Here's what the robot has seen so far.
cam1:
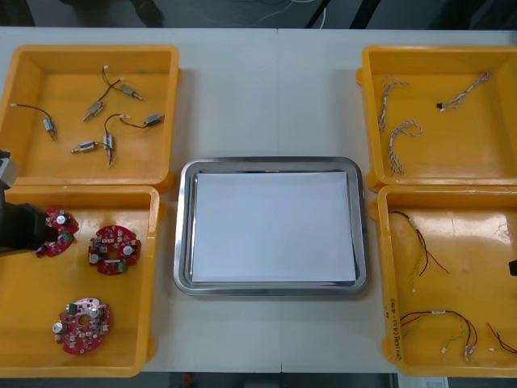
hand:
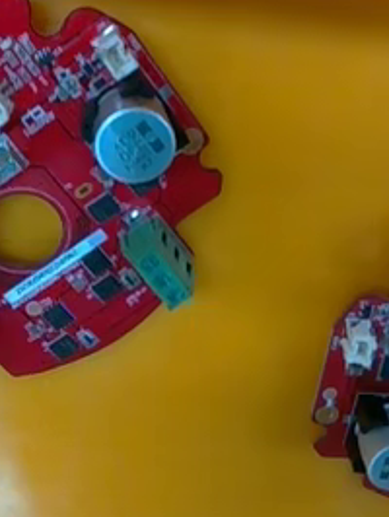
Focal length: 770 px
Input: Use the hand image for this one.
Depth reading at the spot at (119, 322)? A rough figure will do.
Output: 19 centimetres
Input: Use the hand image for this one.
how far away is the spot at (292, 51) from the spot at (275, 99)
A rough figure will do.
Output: 1 centimetre
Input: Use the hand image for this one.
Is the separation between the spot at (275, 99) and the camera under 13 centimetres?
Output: nope
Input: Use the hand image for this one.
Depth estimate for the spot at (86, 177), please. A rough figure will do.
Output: 17 centimetres
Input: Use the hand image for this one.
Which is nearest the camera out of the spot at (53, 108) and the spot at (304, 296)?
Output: the spot at (53, 108)
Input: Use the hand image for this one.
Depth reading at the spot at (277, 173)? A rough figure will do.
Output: 18 centimetres
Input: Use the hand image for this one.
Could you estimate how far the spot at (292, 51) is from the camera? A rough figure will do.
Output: 17 centimetres
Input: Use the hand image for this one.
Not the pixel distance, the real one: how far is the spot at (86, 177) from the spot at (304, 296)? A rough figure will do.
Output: 6 centimetres
